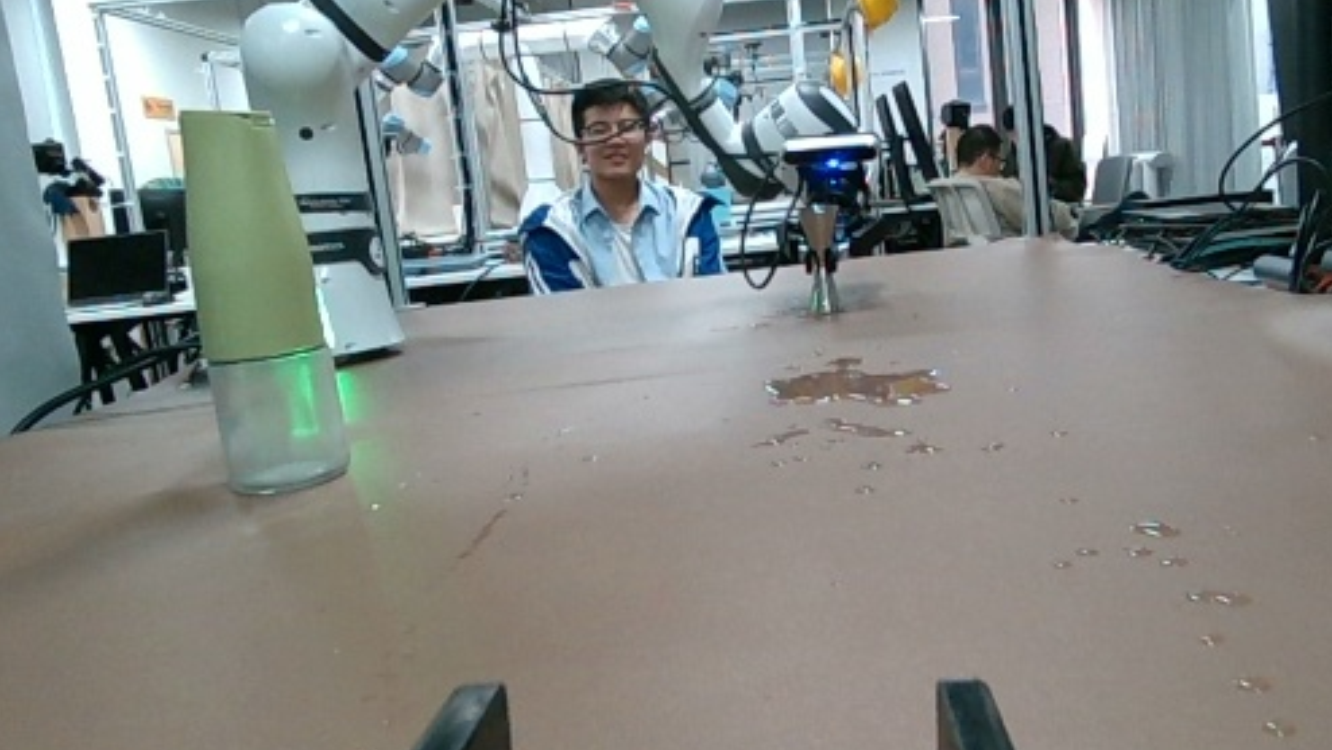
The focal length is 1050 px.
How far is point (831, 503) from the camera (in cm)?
50.9
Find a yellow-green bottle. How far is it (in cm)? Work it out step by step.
Location: (262, 338)
Endpoints: (217, 110), (294, 486)
Span in pixels = √((294 - 217)² + (486 - 110)²) = 384 px
Physical span ≈ 22.8 cm
Depth = focal length · physical span / span in pixels = 1050 · 22.8 / 384 = 62.3 cm
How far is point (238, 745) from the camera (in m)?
0.33
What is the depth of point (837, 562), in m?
0.43
